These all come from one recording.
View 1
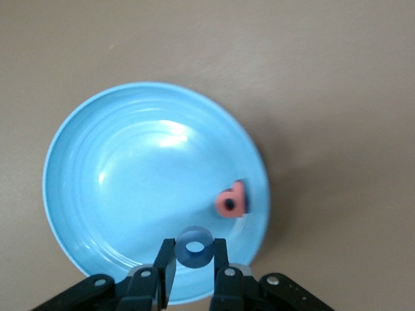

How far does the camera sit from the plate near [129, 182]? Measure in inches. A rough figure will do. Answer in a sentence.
The plate near [129, 182] has a depth from the camera of 9 inches.

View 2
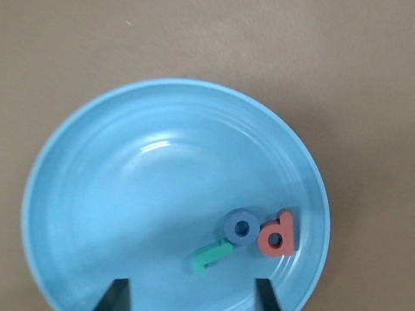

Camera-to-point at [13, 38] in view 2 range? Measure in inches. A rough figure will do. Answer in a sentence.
The depth at the point at [13, 38] in view 2 is 9 inches.

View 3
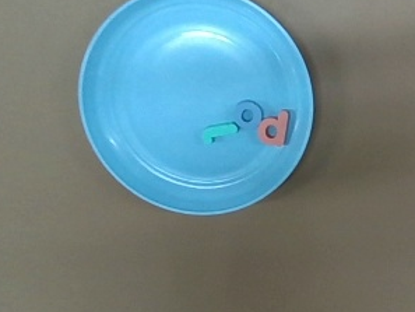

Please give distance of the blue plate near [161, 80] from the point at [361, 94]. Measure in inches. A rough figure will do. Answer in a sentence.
The real-world distance between the blue plate near [161, 80] and the point at [361, 94] is approximately 7 inches.

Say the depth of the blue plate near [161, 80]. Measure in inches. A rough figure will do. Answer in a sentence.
The picture puts the blue plate near [161, 80] at a depth of 19 inches.

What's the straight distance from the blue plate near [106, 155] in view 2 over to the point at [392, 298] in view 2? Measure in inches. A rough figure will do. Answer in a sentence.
The Euclidean distance from the blue plate near [106, 155] in view 2 to the point at [392, 298] in view 2 measures 9 inches.

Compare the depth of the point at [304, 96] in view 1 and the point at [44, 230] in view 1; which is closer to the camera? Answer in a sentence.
For the point at [304, 96] in view 1 versus the point at [44, 230] in view 1, closer to the camera is the point at [304, 96] in view 1.

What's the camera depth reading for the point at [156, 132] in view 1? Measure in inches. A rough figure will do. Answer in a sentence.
From the lens, the point at [156, 132] in view 1 is about 9 inches away.

